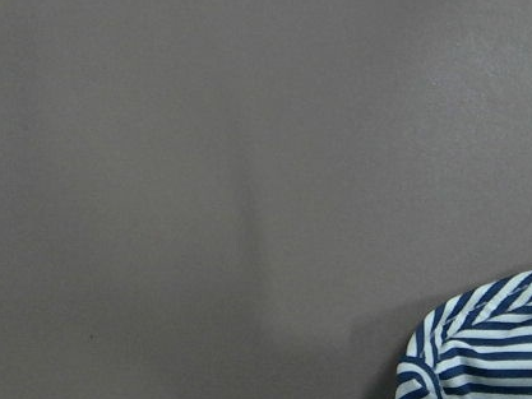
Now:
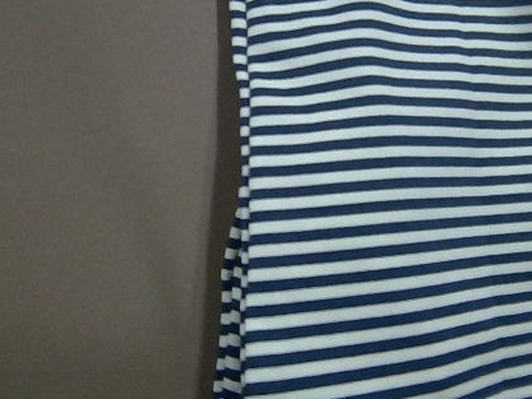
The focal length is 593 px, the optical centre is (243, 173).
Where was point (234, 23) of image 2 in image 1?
out of view
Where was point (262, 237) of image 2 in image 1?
out of view
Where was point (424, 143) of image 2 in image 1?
out of view
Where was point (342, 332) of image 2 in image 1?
out of view
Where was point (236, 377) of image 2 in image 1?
out of view
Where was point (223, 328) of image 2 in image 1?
out of view
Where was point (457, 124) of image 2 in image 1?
out of view
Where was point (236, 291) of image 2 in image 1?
out of view
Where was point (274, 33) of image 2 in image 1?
out of view
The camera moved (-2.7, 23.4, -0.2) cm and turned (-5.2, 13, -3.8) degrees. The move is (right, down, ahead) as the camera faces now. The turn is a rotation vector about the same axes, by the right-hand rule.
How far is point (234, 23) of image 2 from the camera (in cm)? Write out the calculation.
Match in image 1: out of view, so can't triangulate
Depth by eye ≈ 19.9 cm
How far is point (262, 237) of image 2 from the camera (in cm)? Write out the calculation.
Match in image 1: out of view, so can't triangulate
Depth by eye ≈ 18.2 cm
